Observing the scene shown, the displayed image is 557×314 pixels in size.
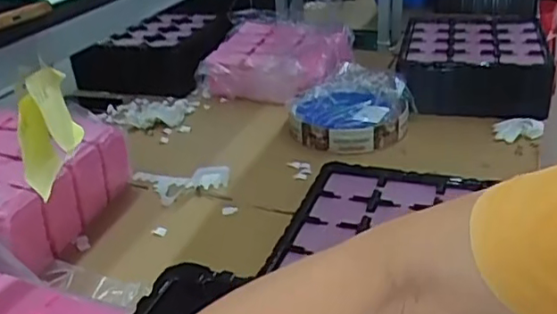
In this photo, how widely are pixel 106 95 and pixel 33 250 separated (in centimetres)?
44.0

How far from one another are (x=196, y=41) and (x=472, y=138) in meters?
0.543

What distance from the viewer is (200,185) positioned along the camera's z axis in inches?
39.21

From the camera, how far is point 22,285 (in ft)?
2.121

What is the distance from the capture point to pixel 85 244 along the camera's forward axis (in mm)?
904

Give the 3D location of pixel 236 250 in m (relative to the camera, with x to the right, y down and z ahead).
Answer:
(-0.070, 0.153, 0.966)

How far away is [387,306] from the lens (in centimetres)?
31.9

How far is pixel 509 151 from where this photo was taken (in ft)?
3.631

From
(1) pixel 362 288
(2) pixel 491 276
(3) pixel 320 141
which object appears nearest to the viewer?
(2) pixel 491 276

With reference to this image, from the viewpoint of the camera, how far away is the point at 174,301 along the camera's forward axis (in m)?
0.529

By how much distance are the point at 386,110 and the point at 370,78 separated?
6.4 cm

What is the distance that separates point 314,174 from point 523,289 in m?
0.767

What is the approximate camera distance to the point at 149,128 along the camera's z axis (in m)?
1.100

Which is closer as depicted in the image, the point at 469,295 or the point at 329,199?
the point at 469,295

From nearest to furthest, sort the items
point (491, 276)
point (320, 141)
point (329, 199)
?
1. point (491, 276)
2. point (329, 199)
3. point (320, 141)

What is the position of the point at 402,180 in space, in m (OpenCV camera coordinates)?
(0.204, 0.039, 0.973)

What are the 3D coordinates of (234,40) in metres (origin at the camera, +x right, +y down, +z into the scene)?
(-0.082, -0.215, 1.087)

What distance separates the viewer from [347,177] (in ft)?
3.224

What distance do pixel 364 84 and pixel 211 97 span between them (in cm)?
29.7

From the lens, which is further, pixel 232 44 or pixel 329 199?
pixel 232 44

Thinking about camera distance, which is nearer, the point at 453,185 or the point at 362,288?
the point at 362,288

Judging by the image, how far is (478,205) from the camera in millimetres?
296

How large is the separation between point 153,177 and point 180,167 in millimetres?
90
